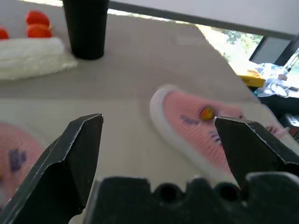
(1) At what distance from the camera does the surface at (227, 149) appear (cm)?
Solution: Its depth is about 9.1 cm.
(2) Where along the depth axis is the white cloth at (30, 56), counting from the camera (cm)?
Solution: The camera is 29.4 cm from the white cloth at (30, 56).
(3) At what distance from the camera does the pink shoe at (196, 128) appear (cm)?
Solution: Approximately 25.1 cm.
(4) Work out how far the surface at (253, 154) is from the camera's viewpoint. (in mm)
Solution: It's roughly 70 mm from the lens.
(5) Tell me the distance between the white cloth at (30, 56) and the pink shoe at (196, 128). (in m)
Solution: About 0.282 m, straight-line.
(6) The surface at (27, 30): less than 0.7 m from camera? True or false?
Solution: True
